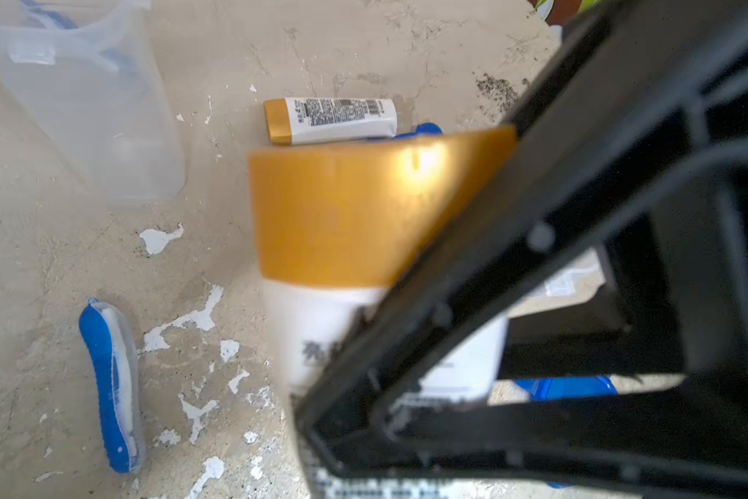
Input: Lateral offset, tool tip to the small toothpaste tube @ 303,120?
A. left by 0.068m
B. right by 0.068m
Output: A
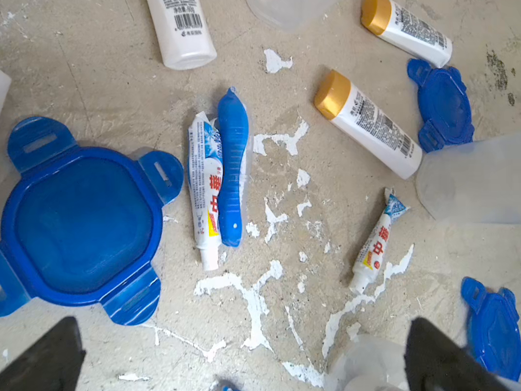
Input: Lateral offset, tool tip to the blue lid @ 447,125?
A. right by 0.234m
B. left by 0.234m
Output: A
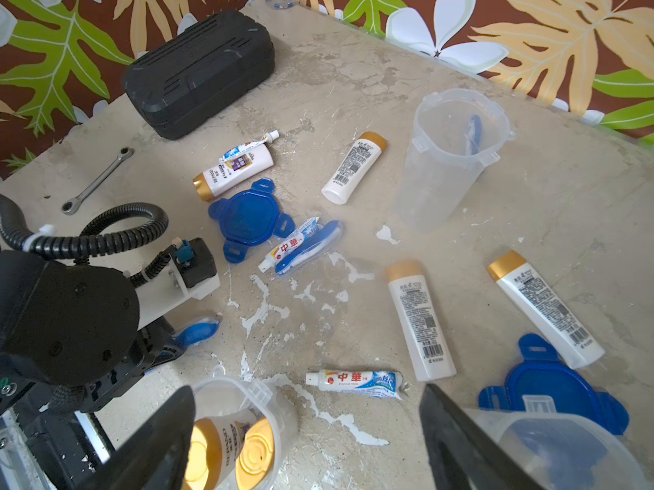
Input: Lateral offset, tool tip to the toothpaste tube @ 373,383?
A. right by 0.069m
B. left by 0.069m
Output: A
